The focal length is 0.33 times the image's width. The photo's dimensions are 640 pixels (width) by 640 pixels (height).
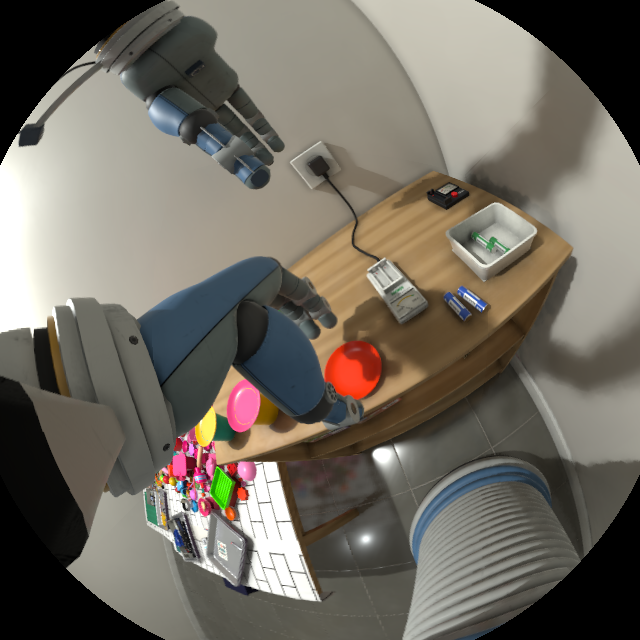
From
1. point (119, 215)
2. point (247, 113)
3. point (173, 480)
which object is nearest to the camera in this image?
point (247, 113)

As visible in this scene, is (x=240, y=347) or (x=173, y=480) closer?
(x=240, y=347)

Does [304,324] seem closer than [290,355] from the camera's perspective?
No

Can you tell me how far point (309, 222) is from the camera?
0.49m

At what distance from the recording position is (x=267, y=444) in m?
0.33

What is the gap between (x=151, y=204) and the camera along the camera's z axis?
0.33 m

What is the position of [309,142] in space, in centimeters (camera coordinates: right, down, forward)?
(-2.2, -37.5, 34.4)

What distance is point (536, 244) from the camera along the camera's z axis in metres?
0.20

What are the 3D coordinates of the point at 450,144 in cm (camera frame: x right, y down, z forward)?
(33.1, -44.5, 34.0)

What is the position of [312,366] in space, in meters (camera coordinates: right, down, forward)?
(-0.005, 0.029, 0.133)

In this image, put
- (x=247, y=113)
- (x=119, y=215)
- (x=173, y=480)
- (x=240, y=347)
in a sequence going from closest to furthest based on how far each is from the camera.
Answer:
(x=240, y=347) < (x=247, y=113) < (x=119, y=215) < (x=173, y=480)

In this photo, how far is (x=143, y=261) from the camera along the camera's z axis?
16.07 inches

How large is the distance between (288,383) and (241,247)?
0.46m

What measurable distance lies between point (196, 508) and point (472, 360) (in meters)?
1.34

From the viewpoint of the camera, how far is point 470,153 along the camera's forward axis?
0.31 metres

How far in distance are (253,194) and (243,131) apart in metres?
0.17

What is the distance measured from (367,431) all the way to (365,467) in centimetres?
50.6

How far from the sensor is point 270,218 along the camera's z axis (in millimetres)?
453

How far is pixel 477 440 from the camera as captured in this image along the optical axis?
25.29 inches

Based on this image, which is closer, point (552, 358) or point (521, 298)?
point (521, 298)

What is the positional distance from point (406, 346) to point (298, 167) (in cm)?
40.9

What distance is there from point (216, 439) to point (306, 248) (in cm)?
49.6

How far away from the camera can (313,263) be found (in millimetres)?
499
